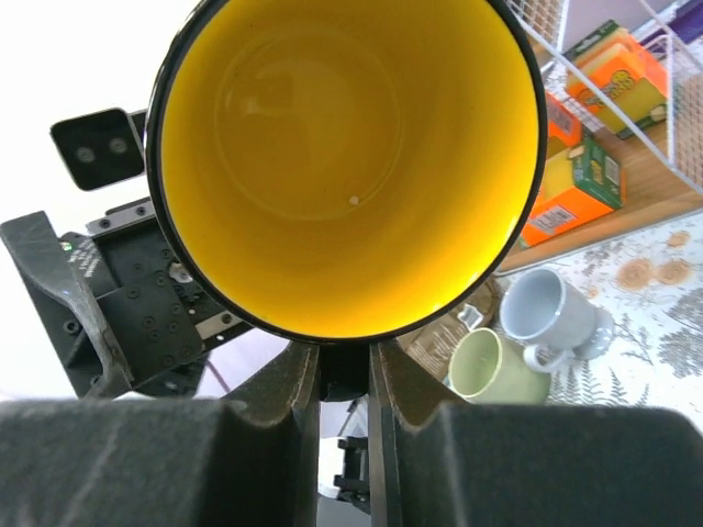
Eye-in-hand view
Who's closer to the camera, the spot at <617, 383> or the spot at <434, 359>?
the spot at <617, 383>
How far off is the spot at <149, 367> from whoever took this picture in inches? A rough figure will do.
about 9 in
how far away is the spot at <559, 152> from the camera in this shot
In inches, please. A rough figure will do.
about 23 in
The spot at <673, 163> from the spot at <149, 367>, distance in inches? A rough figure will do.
about 19 in
